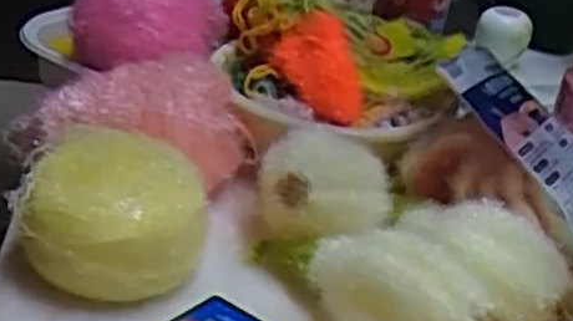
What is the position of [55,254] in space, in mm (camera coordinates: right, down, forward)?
(-130, 53, 485)

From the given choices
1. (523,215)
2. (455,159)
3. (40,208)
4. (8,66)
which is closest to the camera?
(40,208)

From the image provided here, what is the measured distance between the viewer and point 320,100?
631 millimetres

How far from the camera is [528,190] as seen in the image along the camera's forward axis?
58.8 centimetres

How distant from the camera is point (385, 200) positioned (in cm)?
57.4

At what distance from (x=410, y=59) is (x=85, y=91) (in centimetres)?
26.6

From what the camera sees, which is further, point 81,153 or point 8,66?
point 8,66

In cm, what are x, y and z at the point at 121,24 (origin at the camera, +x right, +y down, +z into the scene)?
(-13.2, -10.8, 69.9)

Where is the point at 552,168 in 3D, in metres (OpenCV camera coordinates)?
(0.172, 0.005, 0.569)

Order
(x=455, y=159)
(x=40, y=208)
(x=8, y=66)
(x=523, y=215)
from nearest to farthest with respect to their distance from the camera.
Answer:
(x=40, y=208) → (x=523, y=215) → (x=455, y=159) → (x=8, y=66)

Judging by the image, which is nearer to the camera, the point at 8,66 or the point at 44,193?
the point at 44,193

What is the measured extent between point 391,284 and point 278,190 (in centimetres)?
10.7

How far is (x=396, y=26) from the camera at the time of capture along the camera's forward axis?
732 mm

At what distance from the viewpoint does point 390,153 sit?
0.627 metres

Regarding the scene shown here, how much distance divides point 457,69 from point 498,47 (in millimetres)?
348

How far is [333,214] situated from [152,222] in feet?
0.386

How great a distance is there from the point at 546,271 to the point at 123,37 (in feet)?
1.267

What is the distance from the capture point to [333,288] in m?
0.501

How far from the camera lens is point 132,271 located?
1.609 ft

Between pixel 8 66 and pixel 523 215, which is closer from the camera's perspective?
pixel 523 215

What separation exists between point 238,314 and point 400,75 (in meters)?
0.283

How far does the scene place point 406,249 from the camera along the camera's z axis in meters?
0.483

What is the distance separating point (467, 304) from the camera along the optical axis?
1.514ft
